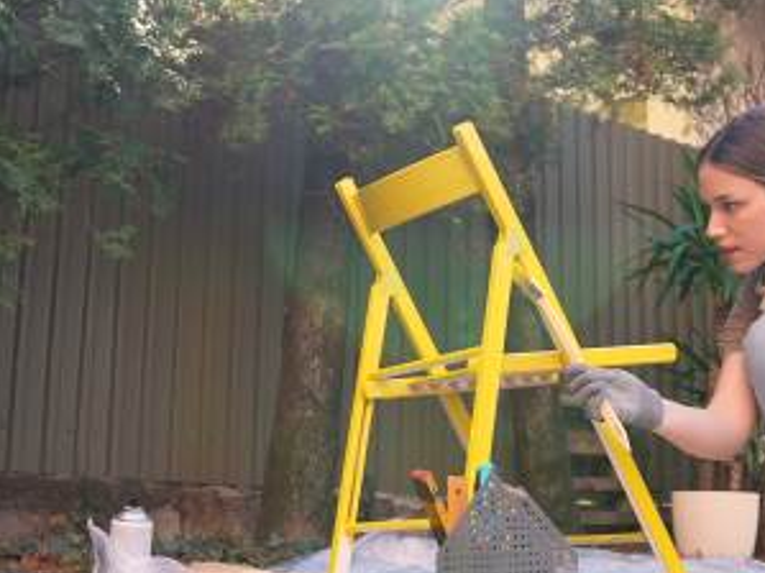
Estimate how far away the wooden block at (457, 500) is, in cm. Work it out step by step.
Edges: (457, 475), (453, 533)
Actual size: about 12.2 cm
Size in pixels = sqrt((457 - 453)^2 + (533 - 475)^2) = 58 px
Focal length: about 1440 px
Depth = focal length * actual size / size in pixels = 1440 * 12.2 / 58 = 302.9 cm
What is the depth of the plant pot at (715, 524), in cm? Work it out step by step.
Edges: (672, 524), (759, 524)
Actual size: about 32.1 cm
Size in pixels = 759 - 672 = 87 px
Depth = focal length * actual size / size in pixels = 1440 * 32.1 / 87 = 531.3 cm
